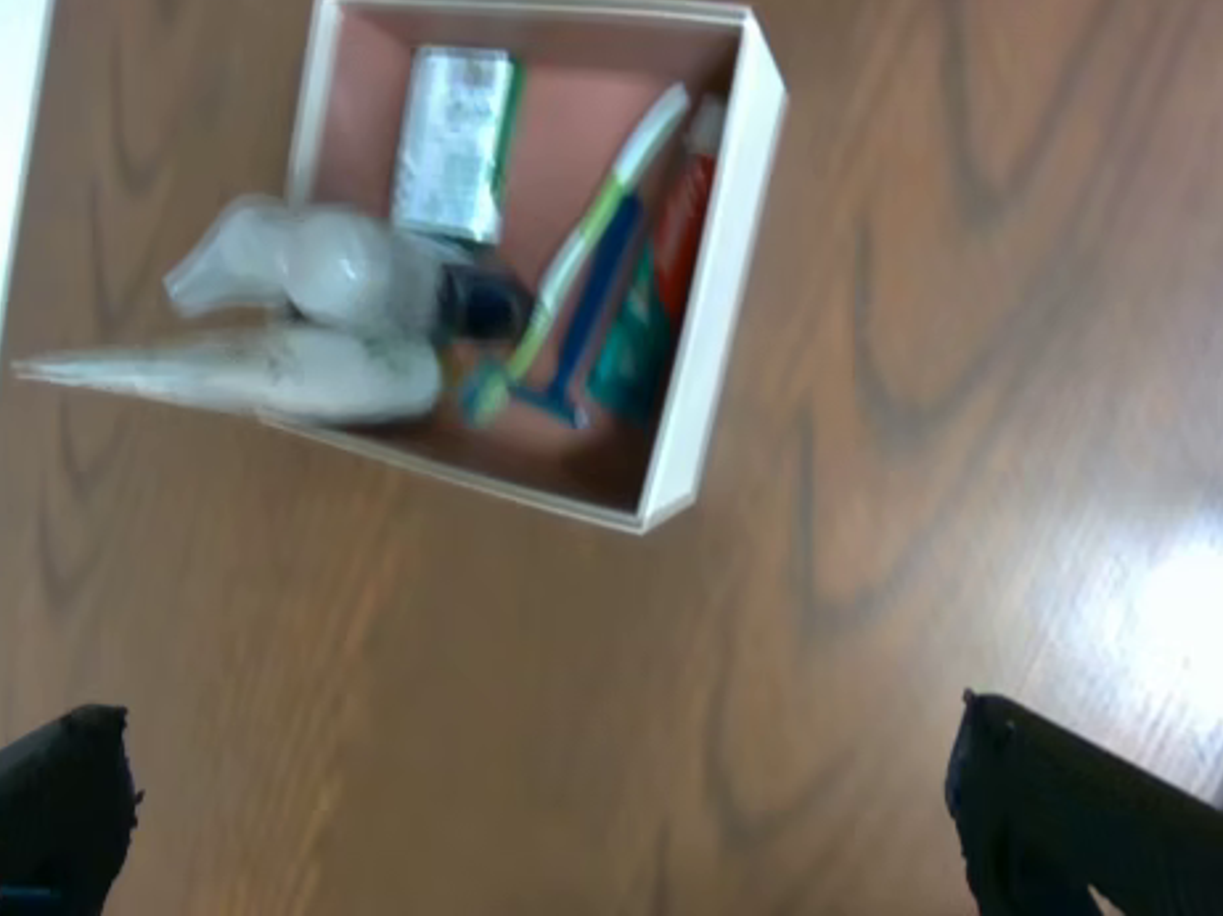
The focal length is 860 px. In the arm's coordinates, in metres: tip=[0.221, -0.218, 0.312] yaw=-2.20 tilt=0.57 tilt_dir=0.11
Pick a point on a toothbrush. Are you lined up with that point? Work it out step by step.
Toothbrush: pixel (491, 385)
Where the gripper would land: (802, 490)
Offset right in the picture: about -0.155 m
Offset up in the picture: about 0.048 m
Picture right, in the arm's axes = (cos(yaw), sin(yaw)) = (cos(-2.20), sin(-2.20)) = (-0.589, -0.808)
Picture up, in the arm's axes = (-sin(yaw), cos(yaw)) = (0.808, -0.589)
Move = offset right * picture right + offset up * picture up = -0.155 * (-0.589, -0.808) + 0.048 * (0.808, -0.589) = (0.130, 0.097) m
New position = tip + move = (0.221, -0.218) + (0.130, 0.097) = (0.351, -0.121) m
Length of the move = sqrt(0.130^2 + 0.097^2) = 0.162 m
Lined up (within 0.02 m)? 0.162 >= 0.02, so no
